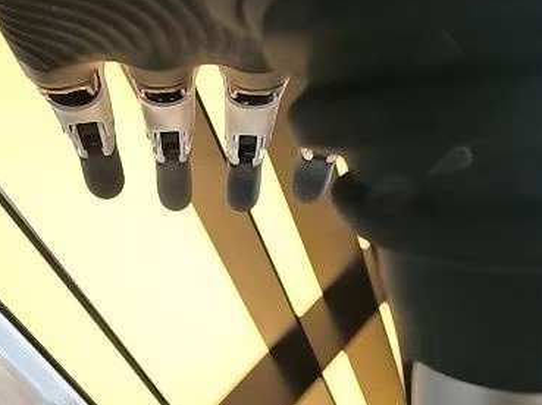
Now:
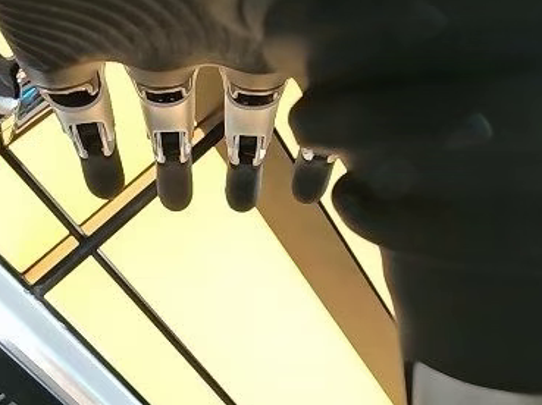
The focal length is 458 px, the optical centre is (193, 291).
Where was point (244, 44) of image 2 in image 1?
on the gripper
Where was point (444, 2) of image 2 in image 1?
on the gripper
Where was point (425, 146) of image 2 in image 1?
on the gripper
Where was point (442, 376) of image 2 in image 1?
on the gripper
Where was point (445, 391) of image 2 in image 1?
on the gripper
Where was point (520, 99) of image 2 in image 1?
on the gripper
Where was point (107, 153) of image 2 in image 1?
on the gripper
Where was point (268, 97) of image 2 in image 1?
on the gripper
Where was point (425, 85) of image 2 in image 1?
on the gripper
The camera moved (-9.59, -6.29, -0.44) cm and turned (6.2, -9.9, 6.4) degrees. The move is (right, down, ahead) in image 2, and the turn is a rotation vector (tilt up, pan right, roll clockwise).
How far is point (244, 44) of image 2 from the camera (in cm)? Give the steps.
Match in image 1: it moves with the camera, so can't triangulate
Estimated depth: about 7.5 cm
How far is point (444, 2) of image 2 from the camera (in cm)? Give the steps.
Match in image 1: it moves with the camera, so can't triangulate
Estimated depth: about 4.8 cm
